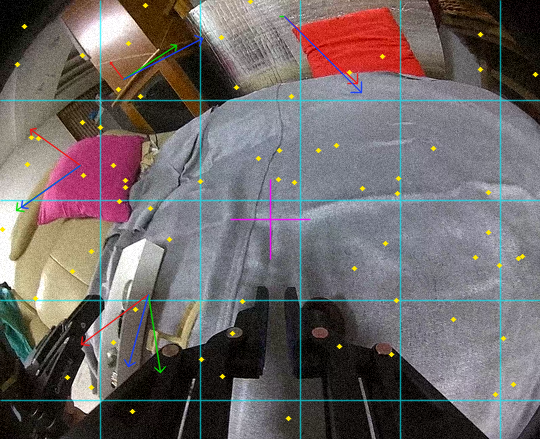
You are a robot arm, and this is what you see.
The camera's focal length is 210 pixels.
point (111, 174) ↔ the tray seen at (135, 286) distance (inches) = 18.0
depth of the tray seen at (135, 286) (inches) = 10.3
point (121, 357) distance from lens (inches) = 8.2
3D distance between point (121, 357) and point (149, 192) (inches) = 17.8
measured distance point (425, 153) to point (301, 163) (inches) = 7.6
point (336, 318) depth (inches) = 6.1
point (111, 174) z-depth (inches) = 18.8
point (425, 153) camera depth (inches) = 8.2
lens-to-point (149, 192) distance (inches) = 20.1
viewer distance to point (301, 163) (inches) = 12.5
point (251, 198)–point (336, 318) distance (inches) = 8.8
